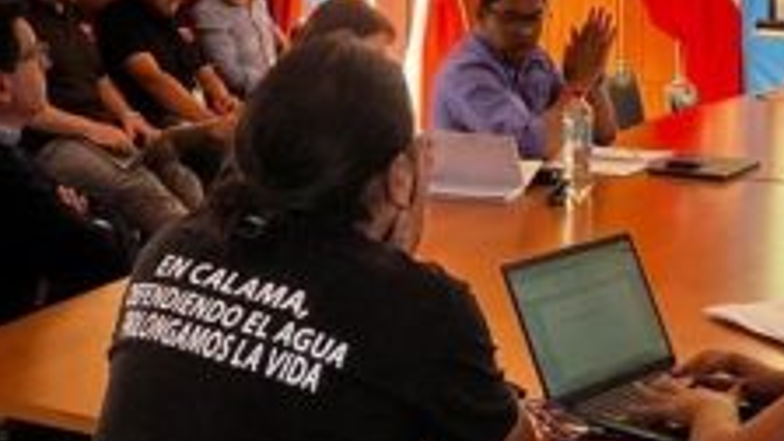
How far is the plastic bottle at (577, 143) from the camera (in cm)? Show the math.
Edges: (577, 96), (577, 202)
Actual size ≈ 22.6 cm
Size in pixels = 202 − 96 = 106 px
Focal length ≈ 1860 px
Depth = focal length × actual size ÷ size in pixels = 1860 × 22.6 ÷ 106 = 396.6 cm
